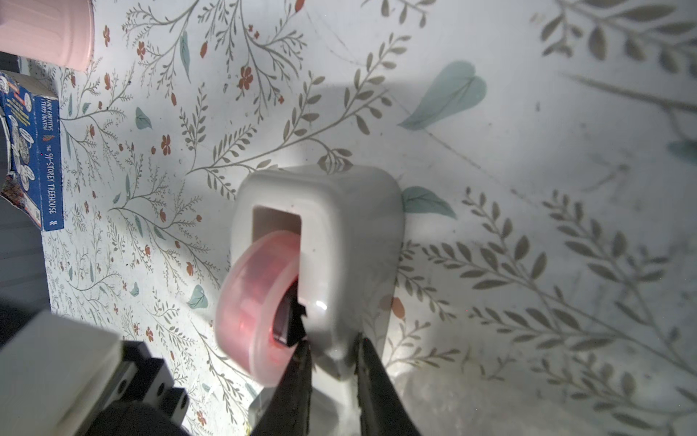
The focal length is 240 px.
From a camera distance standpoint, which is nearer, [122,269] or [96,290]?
[122,269]

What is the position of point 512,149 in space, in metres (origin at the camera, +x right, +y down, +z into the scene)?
(0.062, -0.021, 0.087)

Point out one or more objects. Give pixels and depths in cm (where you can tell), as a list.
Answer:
- pink tape roll [257, 310]: 7.9 cm
- tape dispenser [339, 227]

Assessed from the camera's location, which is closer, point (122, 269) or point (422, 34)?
point (422, 34)

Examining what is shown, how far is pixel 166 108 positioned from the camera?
7.93 inches

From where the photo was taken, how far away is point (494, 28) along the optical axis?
8.6 centimetres

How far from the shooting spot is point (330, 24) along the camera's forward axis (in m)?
0.118

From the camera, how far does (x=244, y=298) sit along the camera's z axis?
0.080 m

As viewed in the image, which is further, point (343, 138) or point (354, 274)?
point (343, 138)

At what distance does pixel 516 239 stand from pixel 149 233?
0.296 meters

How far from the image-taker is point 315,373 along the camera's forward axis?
95 millimetres

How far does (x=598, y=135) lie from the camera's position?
7.6cm

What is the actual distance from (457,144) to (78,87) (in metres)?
0.437

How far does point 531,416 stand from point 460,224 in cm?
7.3

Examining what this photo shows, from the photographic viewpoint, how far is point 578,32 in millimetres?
75

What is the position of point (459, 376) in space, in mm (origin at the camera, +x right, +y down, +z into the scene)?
(53, 66, 106)

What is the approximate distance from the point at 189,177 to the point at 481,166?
7.92 inches

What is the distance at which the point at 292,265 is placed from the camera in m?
0.084
